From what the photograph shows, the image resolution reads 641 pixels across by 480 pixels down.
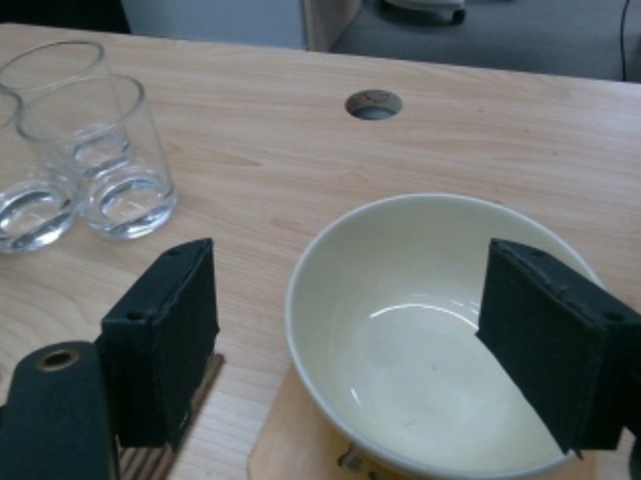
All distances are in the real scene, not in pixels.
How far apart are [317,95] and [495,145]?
0.534ft

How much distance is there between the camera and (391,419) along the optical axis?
0.197 metres

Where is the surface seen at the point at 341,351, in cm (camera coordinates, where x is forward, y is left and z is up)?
(20.2, -1.0, -5.2)

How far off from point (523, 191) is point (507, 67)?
144.5 centimetres

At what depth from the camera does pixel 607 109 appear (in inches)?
13.93

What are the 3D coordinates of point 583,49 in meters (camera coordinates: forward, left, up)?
(1.566, -0.943, 0.685)

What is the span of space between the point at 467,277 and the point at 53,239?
0.270m

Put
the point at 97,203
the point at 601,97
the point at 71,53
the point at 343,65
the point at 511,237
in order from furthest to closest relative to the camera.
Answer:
the point at 343,65 → the point at 601,97 → the point at 71,53 → the point at 97,203 → the point at 511,237

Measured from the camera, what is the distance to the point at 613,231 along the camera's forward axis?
0.270m

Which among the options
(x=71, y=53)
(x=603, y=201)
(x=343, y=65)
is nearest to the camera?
(x=603, y=201)

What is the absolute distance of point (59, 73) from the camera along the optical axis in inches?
12.52

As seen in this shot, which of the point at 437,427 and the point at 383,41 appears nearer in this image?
the point at 437,427

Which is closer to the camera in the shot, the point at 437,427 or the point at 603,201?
the point at 437,427

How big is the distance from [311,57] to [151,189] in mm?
252

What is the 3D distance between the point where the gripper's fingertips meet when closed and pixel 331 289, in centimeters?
8.6

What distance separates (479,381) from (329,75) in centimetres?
32.0

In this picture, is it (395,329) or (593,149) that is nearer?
(395,329)

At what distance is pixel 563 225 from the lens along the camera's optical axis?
0.905 ft

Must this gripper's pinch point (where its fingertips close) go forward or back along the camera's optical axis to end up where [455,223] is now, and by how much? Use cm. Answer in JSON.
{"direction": "forward", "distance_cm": 9.2}

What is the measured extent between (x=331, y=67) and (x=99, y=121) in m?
0.231

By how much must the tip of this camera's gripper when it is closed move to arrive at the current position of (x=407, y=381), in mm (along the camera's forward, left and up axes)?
(94, -35, -60)

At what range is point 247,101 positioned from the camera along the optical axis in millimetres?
400

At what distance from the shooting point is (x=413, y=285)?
8.81 inches

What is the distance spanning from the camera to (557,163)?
0.315 meters

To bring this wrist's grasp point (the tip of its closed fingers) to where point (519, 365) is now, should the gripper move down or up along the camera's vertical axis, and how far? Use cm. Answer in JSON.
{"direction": "down", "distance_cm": 1.8}

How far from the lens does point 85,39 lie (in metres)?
0.526

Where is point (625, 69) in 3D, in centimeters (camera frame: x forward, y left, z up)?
(146.4, -102.1, 57.3)
